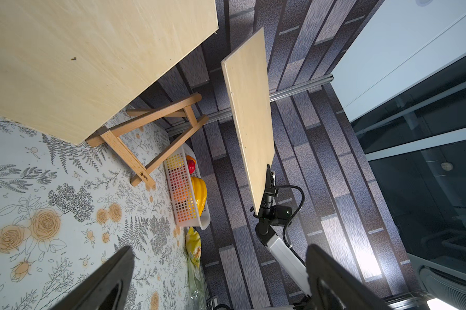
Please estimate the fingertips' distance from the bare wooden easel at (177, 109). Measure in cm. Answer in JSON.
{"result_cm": 39.2}

